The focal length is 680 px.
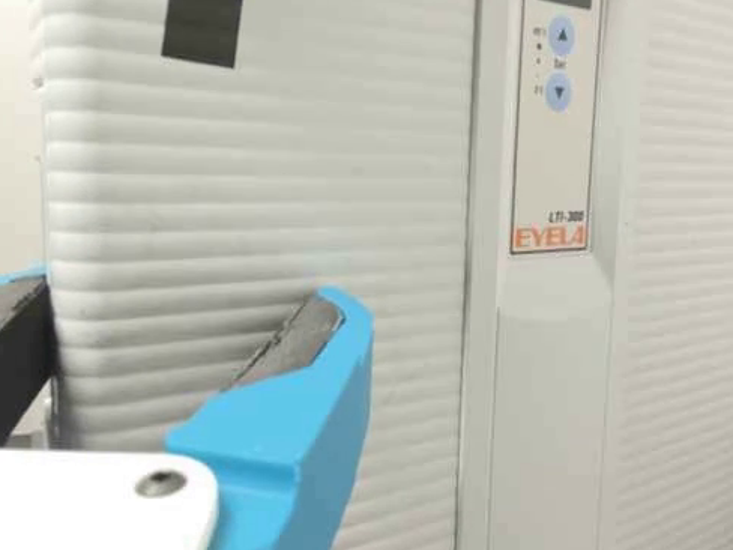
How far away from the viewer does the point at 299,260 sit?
0.399ft

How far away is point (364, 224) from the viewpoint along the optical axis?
0.128 meters

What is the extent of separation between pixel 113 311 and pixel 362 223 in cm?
4.7

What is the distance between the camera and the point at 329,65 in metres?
0.119

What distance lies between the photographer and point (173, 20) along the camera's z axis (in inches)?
4.09

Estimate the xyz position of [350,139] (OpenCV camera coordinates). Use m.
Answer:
(-0.003, -0.025, 0.124)

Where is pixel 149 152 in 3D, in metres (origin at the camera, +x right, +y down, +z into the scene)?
(-0.034, -0.019, 0.105)

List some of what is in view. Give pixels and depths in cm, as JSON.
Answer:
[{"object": "door", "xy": [257, 187], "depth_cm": 11.5}]

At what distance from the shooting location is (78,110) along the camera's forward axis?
0.099 meters

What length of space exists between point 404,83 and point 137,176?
0.053 m

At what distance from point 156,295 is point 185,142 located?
2.5cm

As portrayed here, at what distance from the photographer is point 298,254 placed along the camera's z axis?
0.121 meters

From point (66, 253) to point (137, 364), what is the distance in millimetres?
21

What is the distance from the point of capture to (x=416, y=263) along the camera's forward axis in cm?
13.7

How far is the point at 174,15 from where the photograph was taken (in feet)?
0.341
